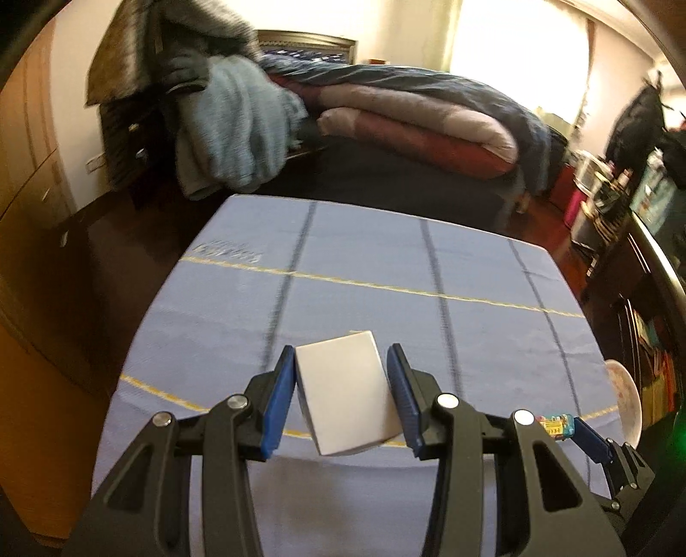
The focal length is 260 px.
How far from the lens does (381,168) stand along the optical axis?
0.656m

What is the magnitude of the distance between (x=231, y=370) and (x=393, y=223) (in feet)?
0.933

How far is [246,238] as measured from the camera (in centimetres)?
31.1

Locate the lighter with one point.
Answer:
(555, 422)

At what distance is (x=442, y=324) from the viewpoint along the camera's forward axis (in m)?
0.252

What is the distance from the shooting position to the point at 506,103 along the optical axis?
40.1 centimetres

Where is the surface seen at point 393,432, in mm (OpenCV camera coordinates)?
(20, 59, 92)

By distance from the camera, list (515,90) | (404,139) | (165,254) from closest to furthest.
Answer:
1. (404,139)
2. (165,254)
3. (515,90)

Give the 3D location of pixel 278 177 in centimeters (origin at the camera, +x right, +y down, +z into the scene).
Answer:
(-19.2, -31.2, 70.6)

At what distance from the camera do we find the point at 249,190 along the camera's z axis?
0.584m

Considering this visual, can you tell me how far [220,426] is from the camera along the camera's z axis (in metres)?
0.061

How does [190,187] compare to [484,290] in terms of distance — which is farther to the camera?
[190,187]

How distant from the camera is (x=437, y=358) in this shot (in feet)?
0.733

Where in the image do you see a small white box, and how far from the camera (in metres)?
(347, 396), 0.099 metres

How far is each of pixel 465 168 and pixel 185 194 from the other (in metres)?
0.649

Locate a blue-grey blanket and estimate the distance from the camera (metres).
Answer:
(234,124), 0.458 metres

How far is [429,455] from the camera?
2.43 inches

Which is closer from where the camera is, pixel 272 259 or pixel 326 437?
pixel 326 437

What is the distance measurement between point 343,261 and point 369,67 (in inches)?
25.44

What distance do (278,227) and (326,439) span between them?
0.948 ft

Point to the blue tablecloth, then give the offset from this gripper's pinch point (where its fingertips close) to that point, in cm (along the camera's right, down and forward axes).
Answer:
(365, 266), offset (2.4, -5.5, 16.7)
